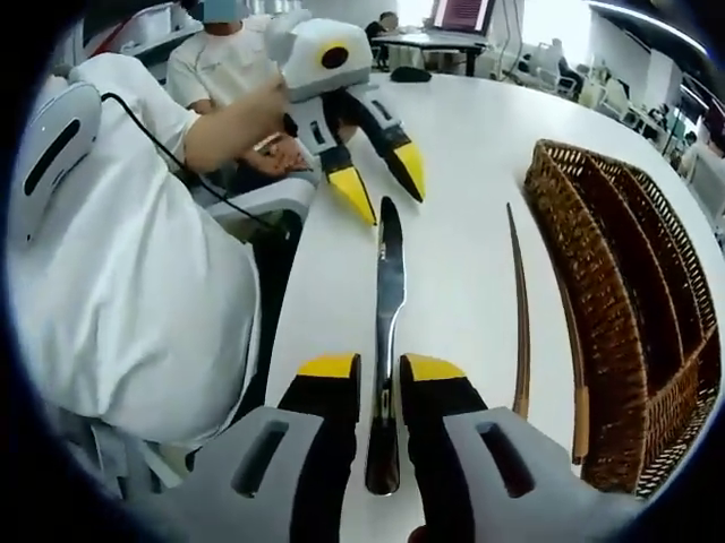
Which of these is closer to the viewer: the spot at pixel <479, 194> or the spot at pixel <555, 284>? The spot at pixel <555, 284>
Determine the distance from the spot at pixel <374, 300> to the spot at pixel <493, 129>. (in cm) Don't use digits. Thirty-one centimetres
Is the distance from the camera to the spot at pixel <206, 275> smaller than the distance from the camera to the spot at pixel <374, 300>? No
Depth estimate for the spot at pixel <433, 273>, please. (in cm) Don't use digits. Sixteen centimetres
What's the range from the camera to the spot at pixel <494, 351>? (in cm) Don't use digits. Twelve centimetres
